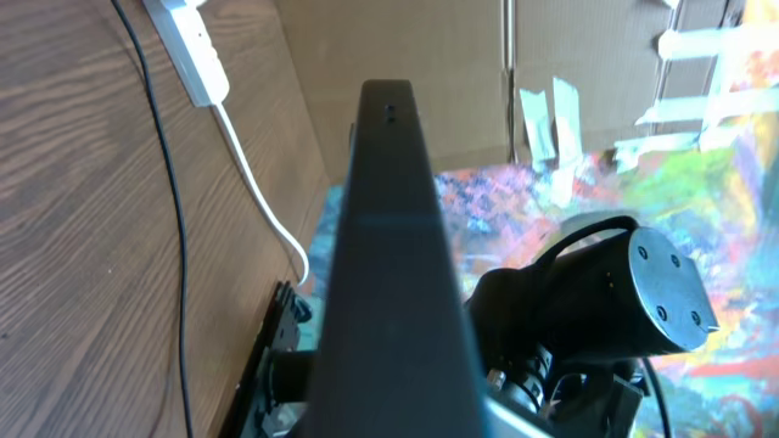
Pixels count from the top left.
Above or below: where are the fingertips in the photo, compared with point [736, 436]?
The fingertips appear above point [736, 436] in the photo.
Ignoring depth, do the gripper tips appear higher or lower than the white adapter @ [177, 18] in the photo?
In the photo, the gripper tips appear lower than the white adapter @ [177, 18].
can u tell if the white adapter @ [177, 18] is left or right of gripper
Left for the white adapter @ [177, 18].
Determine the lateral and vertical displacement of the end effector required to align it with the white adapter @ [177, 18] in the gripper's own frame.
The gripper should go 8.7 inches left and 3.2 inches up.
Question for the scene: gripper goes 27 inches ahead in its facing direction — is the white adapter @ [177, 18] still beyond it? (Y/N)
N
